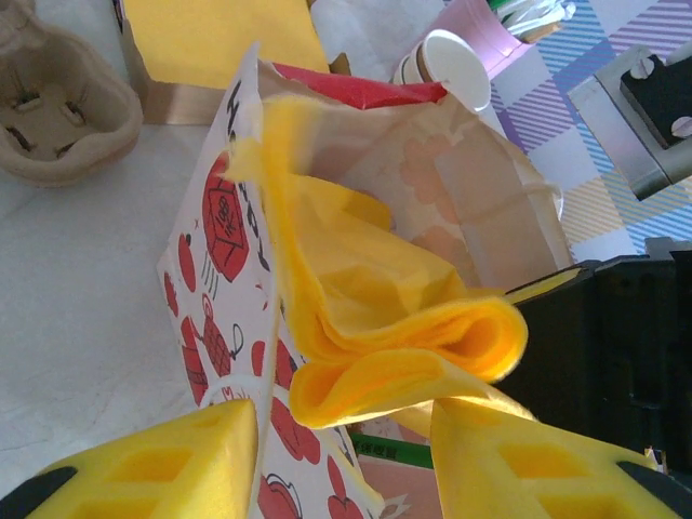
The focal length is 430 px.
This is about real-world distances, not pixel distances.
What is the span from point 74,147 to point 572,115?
26.88 inches

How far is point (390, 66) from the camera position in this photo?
1.925 ft

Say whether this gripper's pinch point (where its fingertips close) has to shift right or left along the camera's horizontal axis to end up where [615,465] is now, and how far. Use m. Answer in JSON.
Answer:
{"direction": "right", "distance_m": 0.040}

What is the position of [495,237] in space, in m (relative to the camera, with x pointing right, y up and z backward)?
(0.078, 0.012, -0.213)

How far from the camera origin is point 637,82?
0.373 ft

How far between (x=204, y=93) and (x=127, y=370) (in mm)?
235

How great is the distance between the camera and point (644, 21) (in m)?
0.567

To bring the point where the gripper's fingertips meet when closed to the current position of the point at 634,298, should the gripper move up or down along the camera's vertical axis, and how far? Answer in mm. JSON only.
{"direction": "up", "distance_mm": 25}

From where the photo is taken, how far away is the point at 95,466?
6.4 cm

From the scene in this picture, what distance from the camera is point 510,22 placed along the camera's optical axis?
45.0 centimetres

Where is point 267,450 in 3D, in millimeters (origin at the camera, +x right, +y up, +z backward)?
(-35, -91, -202)

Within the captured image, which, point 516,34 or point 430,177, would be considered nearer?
point 430,177

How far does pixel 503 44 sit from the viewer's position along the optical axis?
467mm

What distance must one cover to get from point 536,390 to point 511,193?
0.337 ft

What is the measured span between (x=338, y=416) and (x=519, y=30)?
49.7 centimetres

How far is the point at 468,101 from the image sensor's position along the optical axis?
0.397 metres

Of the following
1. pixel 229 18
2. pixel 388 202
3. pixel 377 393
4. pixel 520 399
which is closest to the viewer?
pixel 377 393

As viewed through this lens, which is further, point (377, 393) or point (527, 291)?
point (527, 291)

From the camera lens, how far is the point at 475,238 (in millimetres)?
223

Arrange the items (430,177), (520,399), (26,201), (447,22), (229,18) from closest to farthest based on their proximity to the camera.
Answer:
(520,399)
(430,177)
(26,201)
(229,18)
(447,22)

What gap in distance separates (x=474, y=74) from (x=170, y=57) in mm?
284

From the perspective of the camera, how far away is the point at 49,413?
0.932 ft

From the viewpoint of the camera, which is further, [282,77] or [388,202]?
[388,202]

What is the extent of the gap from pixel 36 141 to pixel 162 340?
0.176m

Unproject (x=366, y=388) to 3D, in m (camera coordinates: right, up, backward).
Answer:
(0.006, -0.028, -0.093)

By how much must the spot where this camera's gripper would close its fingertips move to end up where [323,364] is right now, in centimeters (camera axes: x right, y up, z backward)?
(-0.5, 1.0, -1.0)

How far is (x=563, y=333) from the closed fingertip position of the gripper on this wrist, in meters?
0.072
